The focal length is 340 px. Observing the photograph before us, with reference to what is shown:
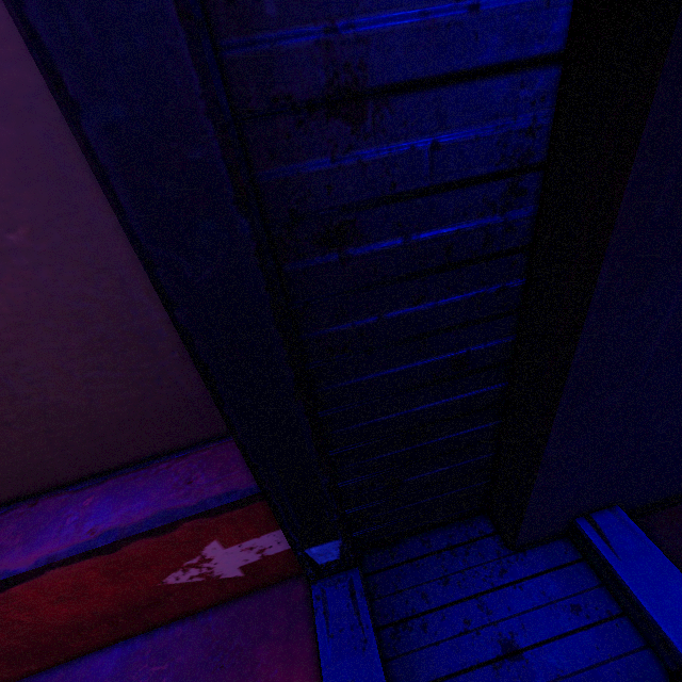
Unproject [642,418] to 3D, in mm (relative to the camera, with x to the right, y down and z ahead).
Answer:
(1812, 465, 2053)

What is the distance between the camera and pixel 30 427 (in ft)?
7.12

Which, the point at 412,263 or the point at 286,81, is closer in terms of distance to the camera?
the point at 286,81

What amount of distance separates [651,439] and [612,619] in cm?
130

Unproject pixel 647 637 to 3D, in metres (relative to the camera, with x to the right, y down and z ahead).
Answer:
(2.00, 1.94, 2.23)

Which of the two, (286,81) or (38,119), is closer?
(286,81)

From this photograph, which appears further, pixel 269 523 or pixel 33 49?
pixel 269 523

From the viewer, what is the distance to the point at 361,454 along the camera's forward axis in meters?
2.22

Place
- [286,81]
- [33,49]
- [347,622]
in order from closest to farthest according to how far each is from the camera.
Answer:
1. [33,49]
2. [286,81]
3. [347,622]

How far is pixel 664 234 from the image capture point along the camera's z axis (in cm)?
132

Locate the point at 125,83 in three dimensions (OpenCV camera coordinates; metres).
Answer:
(-0.55, -0.65, 0.86)

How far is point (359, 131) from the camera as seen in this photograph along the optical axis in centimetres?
122

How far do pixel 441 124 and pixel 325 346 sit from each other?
1.04 meters

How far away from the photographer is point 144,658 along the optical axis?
8.67ft

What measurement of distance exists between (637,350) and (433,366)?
3.21 ft

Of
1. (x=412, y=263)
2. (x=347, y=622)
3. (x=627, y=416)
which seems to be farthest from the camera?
(x=347, y=622)

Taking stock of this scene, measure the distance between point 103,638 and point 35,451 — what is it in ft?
5.39

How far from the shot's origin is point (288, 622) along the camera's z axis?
2682mm

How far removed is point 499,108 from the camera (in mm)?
1280

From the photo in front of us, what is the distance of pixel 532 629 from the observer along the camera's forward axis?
238 cm

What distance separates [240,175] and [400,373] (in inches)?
50.4

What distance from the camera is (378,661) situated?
219 cm

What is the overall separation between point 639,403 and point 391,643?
231 centimetres
